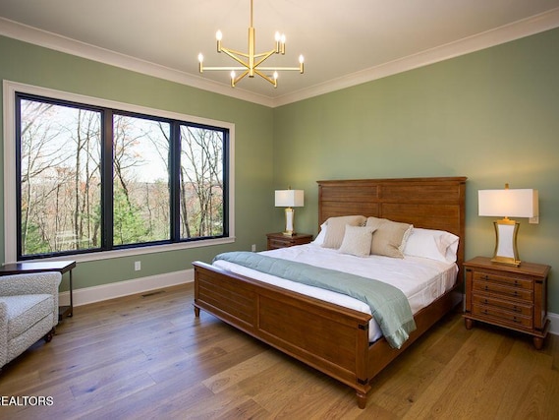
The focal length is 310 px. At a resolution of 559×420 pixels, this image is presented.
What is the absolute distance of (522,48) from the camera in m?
3.03

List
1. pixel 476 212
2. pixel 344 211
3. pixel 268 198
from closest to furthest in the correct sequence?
1. pixel 476 212
2. pixel 344 211
3. pixel 268 198

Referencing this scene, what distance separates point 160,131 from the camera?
424 centimetres

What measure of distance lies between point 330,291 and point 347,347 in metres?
0.40

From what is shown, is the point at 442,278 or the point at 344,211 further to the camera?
the point at 344,211

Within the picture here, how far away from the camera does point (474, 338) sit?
281 centimetres

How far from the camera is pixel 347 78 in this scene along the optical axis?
4355mm

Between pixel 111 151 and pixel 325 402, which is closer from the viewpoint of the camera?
pixel 325 402

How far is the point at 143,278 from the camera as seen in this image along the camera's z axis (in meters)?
4.06

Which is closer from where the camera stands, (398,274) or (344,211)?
(398,274)

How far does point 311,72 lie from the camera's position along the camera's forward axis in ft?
13.8

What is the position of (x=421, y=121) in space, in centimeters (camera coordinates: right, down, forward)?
(170, -106, 375)

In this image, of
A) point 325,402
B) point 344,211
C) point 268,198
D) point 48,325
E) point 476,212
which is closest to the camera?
point 325,402

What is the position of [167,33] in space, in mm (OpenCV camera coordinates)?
(-1149, -1804, 3200)

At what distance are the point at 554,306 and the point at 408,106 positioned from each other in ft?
8.35

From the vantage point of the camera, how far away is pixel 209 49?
11.7ft

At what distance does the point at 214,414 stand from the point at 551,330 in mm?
3110

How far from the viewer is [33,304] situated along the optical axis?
8.02 feet

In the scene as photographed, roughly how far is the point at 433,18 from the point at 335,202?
2.38m

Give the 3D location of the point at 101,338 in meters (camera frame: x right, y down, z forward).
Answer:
(-1.58, 1.14, 2.77)

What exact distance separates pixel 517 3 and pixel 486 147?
1.26 m

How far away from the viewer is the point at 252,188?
525 cm

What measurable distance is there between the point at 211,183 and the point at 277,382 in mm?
3262
